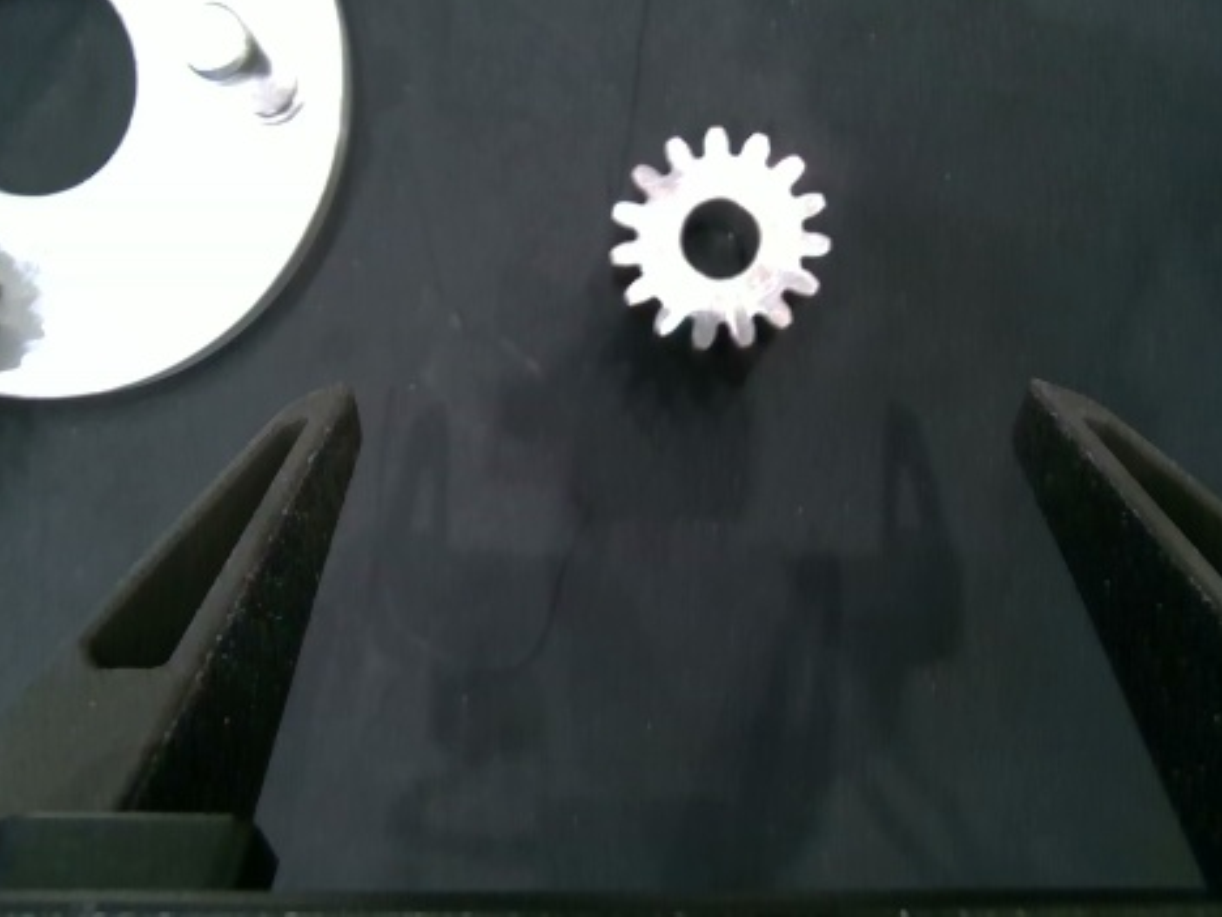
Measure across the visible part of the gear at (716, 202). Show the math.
True size ≈ 3.7 cm
Opposite edges: (712, 129), (725, 324)
Apparent size = √((725 - 712)² + (324 - 129)²) = 195 px
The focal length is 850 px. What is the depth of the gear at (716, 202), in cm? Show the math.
Distance from the camera = focal length × true size / apparent size = 850 × 3.7 / 195 = 16.1 cm
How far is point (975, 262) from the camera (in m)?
0.18
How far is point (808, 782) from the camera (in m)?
0.20
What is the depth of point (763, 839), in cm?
19.8
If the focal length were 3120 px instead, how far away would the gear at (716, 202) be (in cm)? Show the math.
Distance from the camera = focal length × true size / apparent size = 3120 × 3.7 / 195 = 59.2 cm
